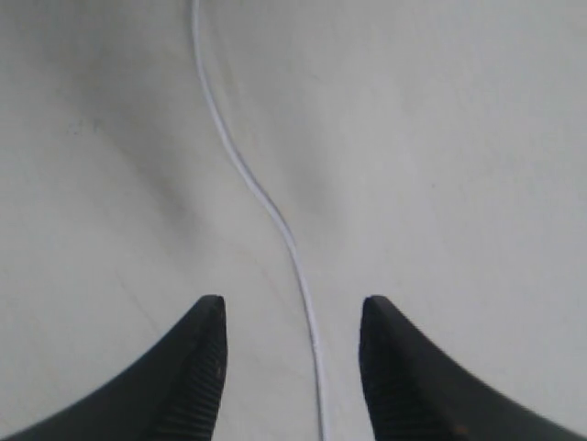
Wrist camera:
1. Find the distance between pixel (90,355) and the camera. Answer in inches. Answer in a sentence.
Relative to the camera, pixel (90,355) sits at a depth of 5.6 in.
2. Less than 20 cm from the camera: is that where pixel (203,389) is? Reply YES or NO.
YES.
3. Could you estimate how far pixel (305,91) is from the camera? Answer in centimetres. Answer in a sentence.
Pixel (305,91) appears at a camera distance of 15.0 cm.
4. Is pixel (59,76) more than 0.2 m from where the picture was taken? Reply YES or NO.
NO.
